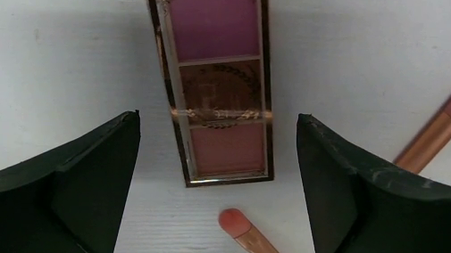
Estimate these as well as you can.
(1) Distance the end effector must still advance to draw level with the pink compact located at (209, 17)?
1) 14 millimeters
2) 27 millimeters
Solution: 2
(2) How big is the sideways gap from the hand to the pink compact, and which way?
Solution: left: 3 millimeters
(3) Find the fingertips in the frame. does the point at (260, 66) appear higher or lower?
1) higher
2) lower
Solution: 1
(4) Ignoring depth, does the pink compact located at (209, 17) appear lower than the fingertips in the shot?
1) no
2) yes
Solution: 1
